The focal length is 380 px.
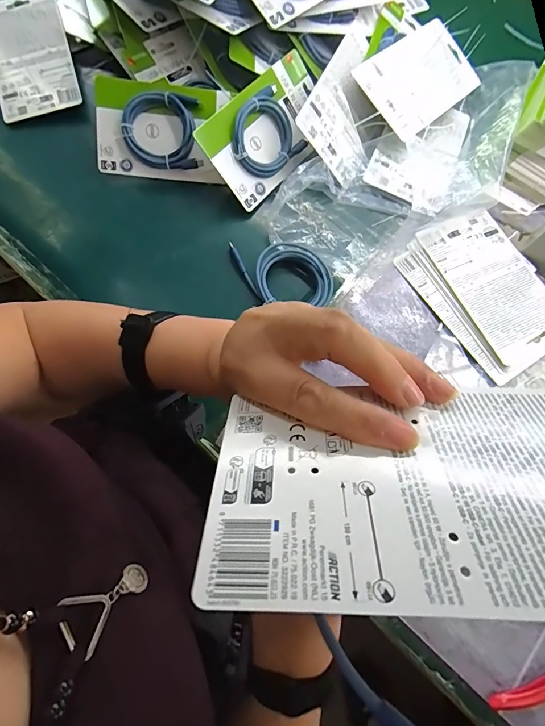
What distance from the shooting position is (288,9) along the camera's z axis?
421 millimetres

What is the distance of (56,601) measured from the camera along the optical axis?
0.192 metres

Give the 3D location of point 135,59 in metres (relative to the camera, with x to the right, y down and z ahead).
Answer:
(-0.163, -0.361, 0.448)

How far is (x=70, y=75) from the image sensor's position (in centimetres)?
48.1

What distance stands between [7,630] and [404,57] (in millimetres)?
633

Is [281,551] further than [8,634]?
No

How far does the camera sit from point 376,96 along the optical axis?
1.429ft

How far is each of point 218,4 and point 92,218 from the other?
0.271 m

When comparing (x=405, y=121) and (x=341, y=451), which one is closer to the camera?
(x=341, y=451)

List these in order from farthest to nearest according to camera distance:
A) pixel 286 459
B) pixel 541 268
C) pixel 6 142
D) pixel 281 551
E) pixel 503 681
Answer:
pixel 6 142
pixel 541 268
pixel 503 681
pixel 286 459
pixel 281 551

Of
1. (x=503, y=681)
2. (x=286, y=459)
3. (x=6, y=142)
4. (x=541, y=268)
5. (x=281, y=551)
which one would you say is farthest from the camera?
(x=6, y=142)

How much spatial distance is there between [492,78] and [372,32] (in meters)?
0.165

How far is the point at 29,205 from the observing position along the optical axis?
0.463 meters

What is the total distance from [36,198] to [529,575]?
573mm

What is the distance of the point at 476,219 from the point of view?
17.63 inches

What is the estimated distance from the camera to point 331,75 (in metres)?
0.434

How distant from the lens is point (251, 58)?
1.453ft

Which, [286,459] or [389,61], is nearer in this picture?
[286,459]

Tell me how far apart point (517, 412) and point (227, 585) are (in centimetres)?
14.2

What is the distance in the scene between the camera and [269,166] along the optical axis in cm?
44.9

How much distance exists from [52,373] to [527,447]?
12.72 inches

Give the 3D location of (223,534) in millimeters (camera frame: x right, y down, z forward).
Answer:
(-17, 60, 131)

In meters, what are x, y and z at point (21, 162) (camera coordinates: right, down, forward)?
(-0.317, -0.254, 0.477)
